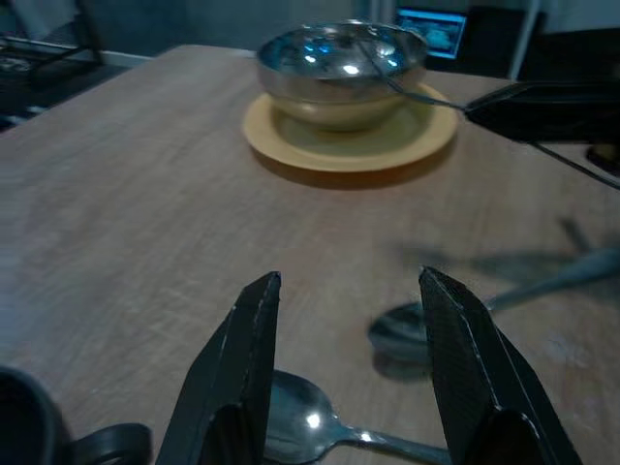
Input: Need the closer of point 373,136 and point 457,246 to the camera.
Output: Point 457,246
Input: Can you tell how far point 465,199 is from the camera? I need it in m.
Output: About 0.307 meters
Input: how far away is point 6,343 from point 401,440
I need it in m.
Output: About 0.231 meters
